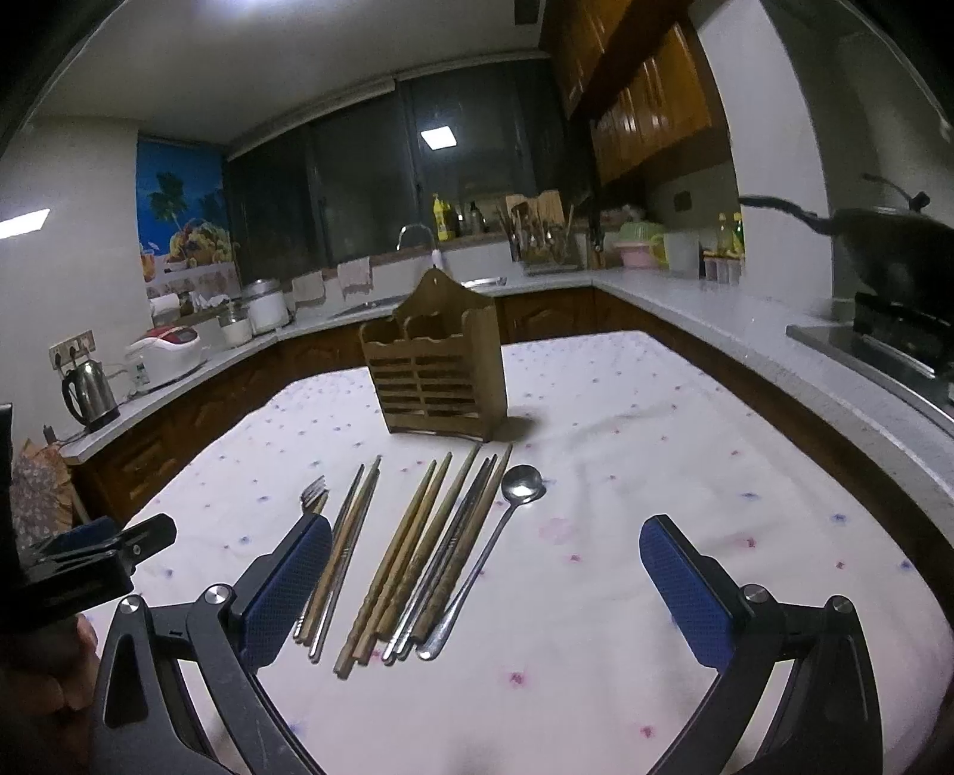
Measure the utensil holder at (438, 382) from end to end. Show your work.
True size: about 19.1 cm
Endpoints: (423, 276), (440, 435)
Apparent size = sqrt((440 - 423)^2 + (435 - 276)^2) = 160 px
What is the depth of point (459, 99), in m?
1.620
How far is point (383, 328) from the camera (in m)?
0.432
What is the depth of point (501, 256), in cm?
181.4
